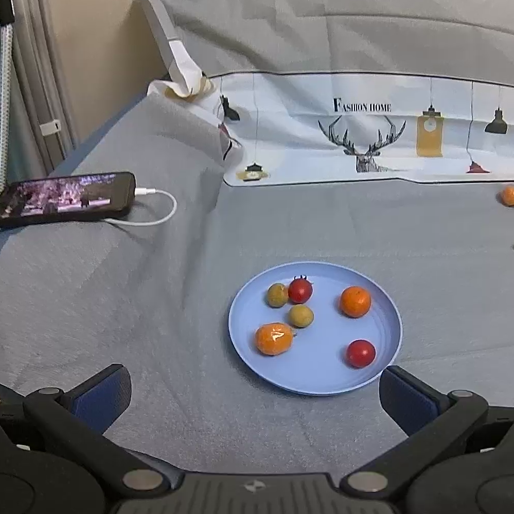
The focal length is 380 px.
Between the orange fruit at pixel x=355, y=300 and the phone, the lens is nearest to the phone.
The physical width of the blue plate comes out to 20 cm.
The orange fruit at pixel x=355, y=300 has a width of 4 cm.
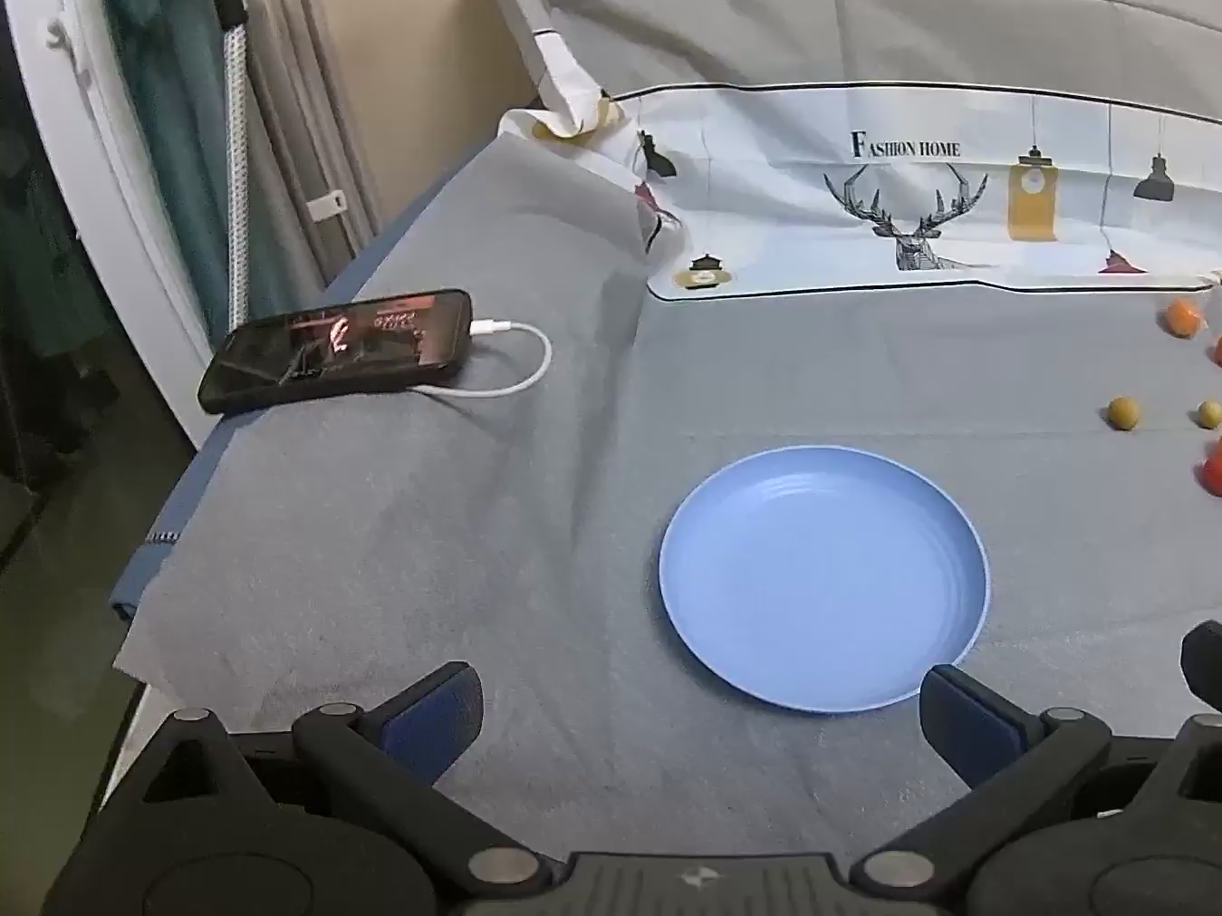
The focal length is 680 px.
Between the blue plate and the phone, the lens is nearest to the phone.
